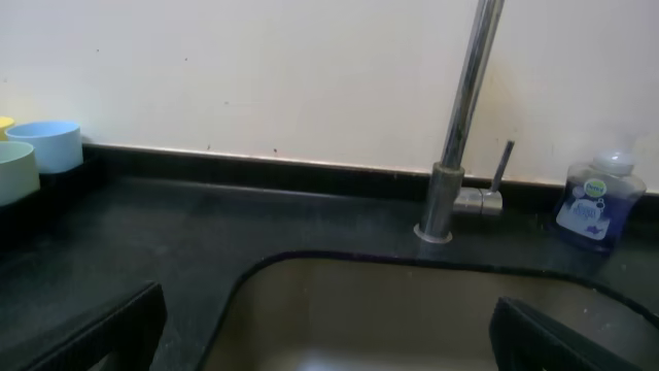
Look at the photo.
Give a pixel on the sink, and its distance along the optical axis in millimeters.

[412, 310], 322 millimetres

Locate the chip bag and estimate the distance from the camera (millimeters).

This photo doesn't show any chip bag.

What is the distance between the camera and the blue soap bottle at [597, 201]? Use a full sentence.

Seen from the camera, the blue soap bottle at [597, 201] lies at a depth of 413 millimetres.

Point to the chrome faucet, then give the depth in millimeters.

[463, 124], 371 millimetres

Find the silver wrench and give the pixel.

I don't see any silver wrench in this image.

